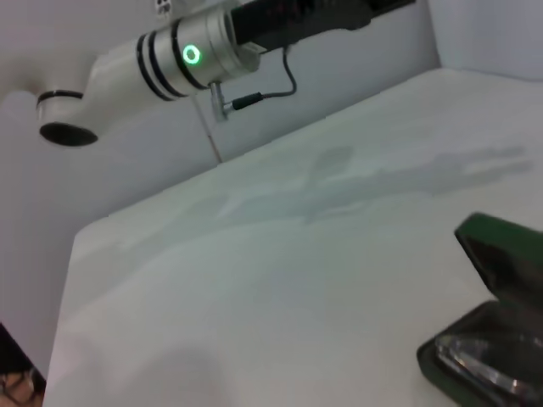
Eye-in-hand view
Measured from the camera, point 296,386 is 0.323 m away.
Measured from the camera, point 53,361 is 0.439 m away.
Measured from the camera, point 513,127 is 0.545 m away.
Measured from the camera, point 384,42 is 0.734 m away.
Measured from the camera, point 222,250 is 0.511 m away.
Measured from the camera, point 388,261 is 0.408 m away.
